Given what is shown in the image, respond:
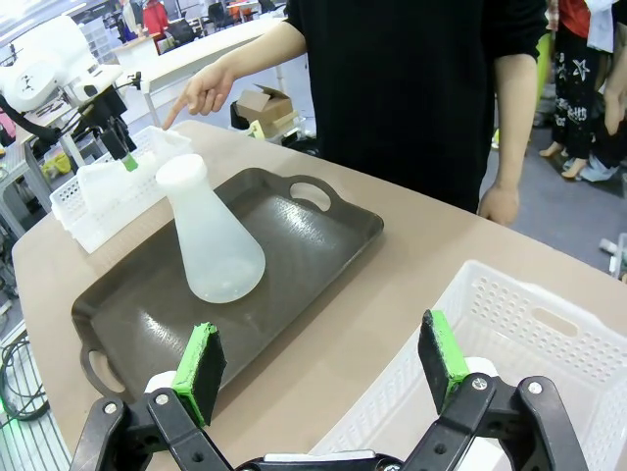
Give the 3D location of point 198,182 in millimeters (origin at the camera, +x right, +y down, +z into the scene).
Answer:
(-112, -60, 328)

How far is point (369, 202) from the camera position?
1.689ft

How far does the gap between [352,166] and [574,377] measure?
49.7 cm

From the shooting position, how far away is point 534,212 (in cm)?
157.0

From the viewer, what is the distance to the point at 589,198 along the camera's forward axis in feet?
5.147

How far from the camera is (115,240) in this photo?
22.29 inches

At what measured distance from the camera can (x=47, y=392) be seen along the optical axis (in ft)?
1.194

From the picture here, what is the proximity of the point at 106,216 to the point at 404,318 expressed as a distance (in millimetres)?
510

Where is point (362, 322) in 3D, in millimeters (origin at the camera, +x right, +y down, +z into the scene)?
(54, 85, 380)

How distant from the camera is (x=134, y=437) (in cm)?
8.1

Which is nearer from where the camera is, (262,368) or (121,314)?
(262,368)

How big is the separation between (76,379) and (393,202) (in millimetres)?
512

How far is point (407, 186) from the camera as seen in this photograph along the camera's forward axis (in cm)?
60.1

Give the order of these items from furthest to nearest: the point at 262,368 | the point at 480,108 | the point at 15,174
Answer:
the point at 15,174, the point at 480,108, the point at 262,368

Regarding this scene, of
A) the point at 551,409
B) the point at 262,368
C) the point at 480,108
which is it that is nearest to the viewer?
the point at 551,409

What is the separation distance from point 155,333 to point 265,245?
18.9 cm

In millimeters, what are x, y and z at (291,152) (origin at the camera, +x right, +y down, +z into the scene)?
(-42, -173, 655)

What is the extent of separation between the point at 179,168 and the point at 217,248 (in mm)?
97

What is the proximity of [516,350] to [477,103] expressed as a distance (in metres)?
0.359

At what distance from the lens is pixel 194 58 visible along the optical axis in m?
1.626

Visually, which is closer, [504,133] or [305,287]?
[305,287]

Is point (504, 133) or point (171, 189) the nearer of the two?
point (171, 189)

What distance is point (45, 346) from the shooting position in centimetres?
42.0
